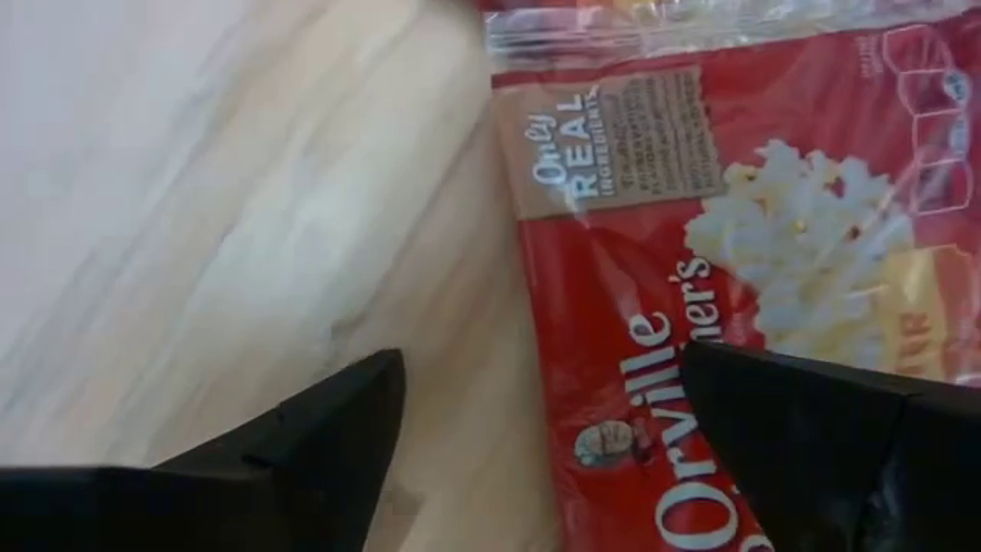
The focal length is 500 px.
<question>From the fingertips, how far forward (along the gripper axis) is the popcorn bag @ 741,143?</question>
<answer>0.022 m</answer>
